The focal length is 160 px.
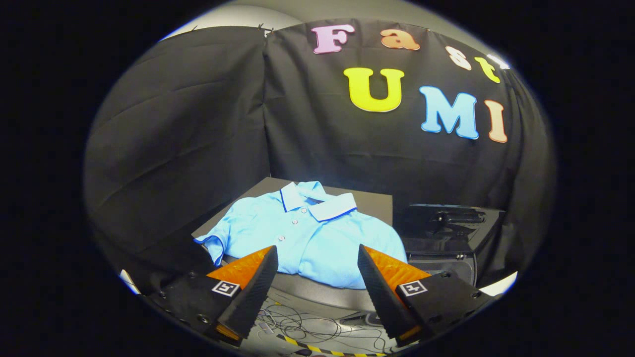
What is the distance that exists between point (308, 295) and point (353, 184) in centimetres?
87.2

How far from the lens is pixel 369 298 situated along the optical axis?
16.2 cm

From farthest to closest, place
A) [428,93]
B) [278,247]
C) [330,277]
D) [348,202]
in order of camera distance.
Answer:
[428,93] > [348,202] > [278,247] > [330,277]

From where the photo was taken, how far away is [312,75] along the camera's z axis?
719mm

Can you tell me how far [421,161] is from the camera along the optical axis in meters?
0.794

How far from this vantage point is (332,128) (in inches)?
34.30

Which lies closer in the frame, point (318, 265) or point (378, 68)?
point (318, 265)

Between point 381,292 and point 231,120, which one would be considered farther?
point 231,120

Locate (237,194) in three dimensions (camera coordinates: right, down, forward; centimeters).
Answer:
(-50.4, 6.2, 87.7)

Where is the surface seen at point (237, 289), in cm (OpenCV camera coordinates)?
(-4.6, 6.5, 6.2)

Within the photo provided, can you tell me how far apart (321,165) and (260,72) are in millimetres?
804

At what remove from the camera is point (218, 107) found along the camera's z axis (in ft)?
2.010

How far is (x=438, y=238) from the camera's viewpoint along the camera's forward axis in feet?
1.237

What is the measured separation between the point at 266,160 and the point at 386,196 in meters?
0.822

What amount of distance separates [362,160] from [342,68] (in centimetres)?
64.8

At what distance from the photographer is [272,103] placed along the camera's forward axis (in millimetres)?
816

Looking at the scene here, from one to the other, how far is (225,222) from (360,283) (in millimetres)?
267

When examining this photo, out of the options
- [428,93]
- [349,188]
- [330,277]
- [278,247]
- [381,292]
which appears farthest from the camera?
[349,188]

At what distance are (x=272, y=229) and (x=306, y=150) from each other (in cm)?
76.1

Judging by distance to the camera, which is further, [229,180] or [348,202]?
[229,180]

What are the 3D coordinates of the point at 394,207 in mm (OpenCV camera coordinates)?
(473, 161, 976)

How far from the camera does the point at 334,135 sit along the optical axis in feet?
2.916

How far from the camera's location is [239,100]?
69.0cm
